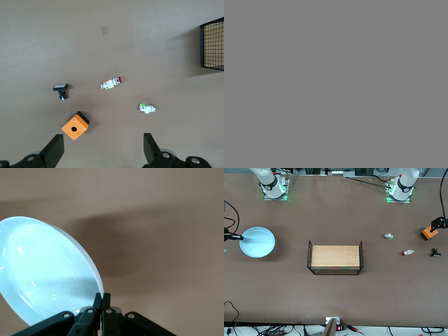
From where this photo was taken, how far away is the orange box @ (x=75, y=126) in centimeters?
=> 53.4
If I drew a straight line from the orange box @ (x=75, y=126) to the surface at (x=92, y=118), how long would it be in centimeters?
=> 8.6
quick q: the surface at (x=32, y=113) farther from cam than the surface at (x=197, y=41)? (Y/N)
=> Y.
the depth at the surface at (x=18, y=45) in centimeters?
=> 52.1
What's the depth of the surface at (x=92, y=118) in this frame in centimeters?
=> 59.4
As seen in the photo, which lies farther from the camera: the surface at (x=10, y=107) or the surface at (x=145, y=11)?
=> surface at (x=10, y=107)
How far is the surface at (x=139, y=138) from me, looking through this camera in centimeters?
=> 61.4
